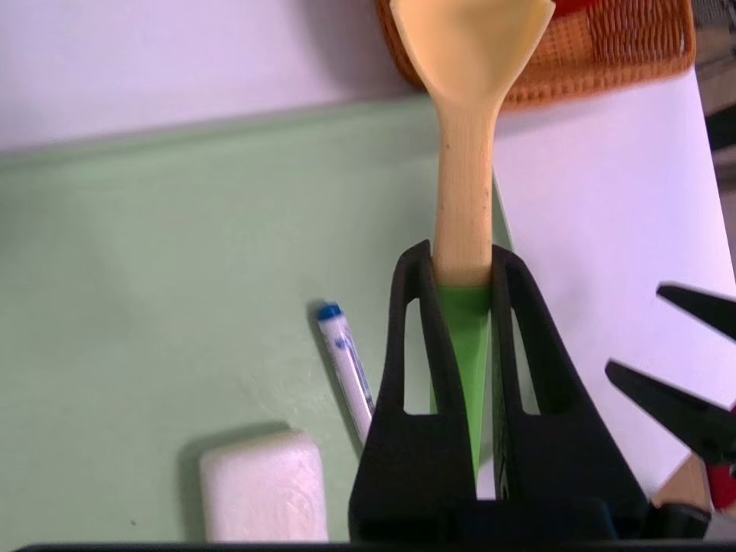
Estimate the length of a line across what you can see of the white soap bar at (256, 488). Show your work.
True span ≈ 6.4 cm
Endpoints: (202, 493), (323, 484)
Apparent span = √((323 − 202)² + (493 − 484)²) = 121 px
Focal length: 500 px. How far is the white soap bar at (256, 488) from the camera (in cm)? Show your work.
Distance from the camera = focal length × true span ÷ apparent span = 500 × 6.4 ÷ 121 = 26.4 cm
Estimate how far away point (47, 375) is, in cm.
22.9
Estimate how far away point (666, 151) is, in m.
0.568
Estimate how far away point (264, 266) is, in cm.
29.0
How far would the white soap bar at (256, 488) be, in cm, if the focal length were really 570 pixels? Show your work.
Distance from the camera = focal length × true span ÷ apparent span = 570 × 6.4 ÷ 121 = 30.1 cm
